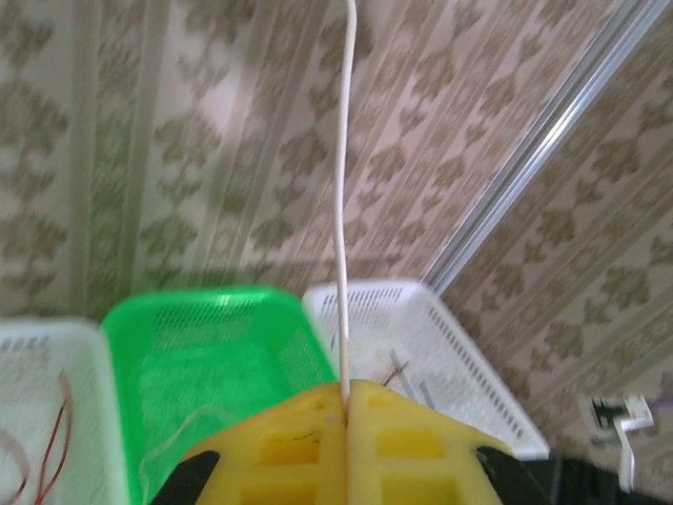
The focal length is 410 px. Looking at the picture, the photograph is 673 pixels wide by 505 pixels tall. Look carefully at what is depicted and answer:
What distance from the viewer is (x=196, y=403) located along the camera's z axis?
0.52 meters

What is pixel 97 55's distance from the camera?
0.34m

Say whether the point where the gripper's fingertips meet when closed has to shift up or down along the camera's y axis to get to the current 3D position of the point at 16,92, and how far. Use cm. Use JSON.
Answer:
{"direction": "up", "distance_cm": 16.6}

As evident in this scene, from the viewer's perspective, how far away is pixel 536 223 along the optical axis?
727mm

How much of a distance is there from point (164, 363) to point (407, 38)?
0.51 meters

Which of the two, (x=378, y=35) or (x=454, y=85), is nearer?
(x=378, y=35)

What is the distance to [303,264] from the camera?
2.204 ft

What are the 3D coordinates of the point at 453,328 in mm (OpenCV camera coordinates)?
(189, 126, 682)

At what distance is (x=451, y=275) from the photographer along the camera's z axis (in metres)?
0.87

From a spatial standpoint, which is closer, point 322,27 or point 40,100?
point 40,100

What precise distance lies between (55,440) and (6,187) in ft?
0.86

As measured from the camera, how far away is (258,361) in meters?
0.60

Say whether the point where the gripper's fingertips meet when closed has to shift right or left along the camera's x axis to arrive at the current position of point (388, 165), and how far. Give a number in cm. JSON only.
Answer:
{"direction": "right", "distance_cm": 6.9}

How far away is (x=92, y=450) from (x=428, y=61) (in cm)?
55.3

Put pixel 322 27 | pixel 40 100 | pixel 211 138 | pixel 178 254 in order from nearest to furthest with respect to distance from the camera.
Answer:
1. pixel 40 100
2. pixel 322 27
3. pixel 211 138
4. pixel 178 254

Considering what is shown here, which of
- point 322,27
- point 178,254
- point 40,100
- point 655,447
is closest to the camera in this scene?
point 40,100

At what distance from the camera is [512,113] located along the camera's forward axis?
645 millimetres

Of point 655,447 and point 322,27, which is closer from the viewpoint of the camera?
point 322,27

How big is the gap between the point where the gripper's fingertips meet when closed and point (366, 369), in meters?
0.60

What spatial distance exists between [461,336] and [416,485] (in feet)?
2.12

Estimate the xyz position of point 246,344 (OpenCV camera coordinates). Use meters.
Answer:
(-0.139, 0.136, 0.610)

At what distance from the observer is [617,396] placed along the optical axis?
63.1 centimetres

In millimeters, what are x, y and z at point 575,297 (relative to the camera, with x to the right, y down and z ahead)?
(392, 73, 677)

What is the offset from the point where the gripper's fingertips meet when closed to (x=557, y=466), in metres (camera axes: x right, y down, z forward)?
(0.176, 0.139, 0.236)

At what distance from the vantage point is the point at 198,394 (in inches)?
20.91

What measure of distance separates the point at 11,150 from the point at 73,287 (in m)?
0.19

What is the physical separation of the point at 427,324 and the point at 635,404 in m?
0.39
